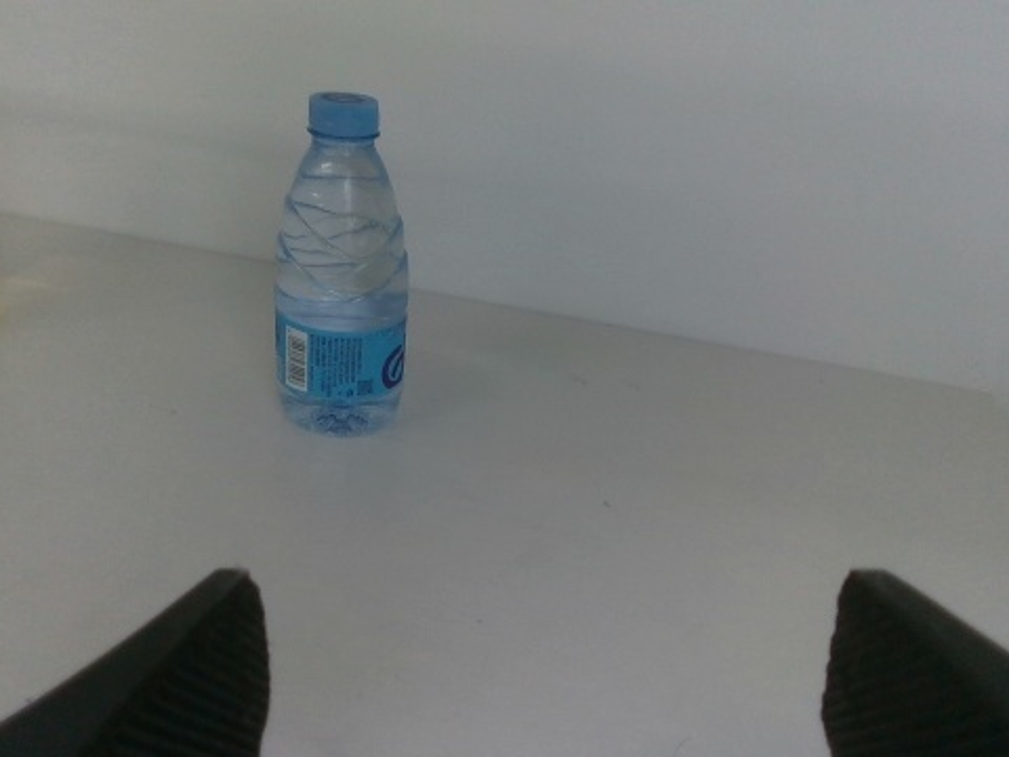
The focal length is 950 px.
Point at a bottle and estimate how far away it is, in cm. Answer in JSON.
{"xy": [339, 251], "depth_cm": 43.6}
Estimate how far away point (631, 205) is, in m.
0.618
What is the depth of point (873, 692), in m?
0.105
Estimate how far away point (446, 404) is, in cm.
52.9
